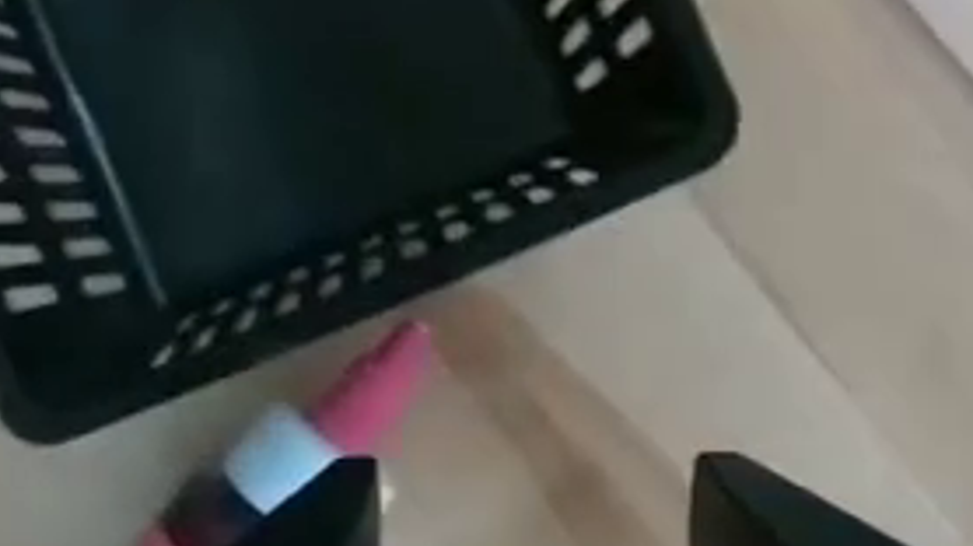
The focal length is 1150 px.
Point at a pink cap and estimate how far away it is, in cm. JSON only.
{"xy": [362, 407], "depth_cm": 19.4}
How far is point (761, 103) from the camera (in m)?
0.215
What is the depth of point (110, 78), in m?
0.212
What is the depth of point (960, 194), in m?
0.216
